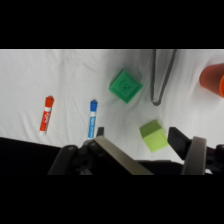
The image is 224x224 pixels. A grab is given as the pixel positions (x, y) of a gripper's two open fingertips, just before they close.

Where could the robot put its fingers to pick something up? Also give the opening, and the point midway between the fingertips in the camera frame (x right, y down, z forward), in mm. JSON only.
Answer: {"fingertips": [[112, 74], [136, 95]], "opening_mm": 79, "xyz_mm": [30, -69, 296]}

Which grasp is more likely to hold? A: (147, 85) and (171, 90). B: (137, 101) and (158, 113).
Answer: A

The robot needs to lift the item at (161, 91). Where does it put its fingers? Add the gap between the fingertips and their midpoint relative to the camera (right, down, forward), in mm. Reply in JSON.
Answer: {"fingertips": [[149, 88], [166, 93]], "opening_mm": 46, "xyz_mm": [119, -58, 316]}

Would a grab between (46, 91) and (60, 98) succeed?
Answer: No

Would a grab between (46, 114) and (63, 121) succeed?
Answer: No

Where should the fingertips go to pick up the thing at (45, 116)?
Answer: [[39, 114], [53, 119]]

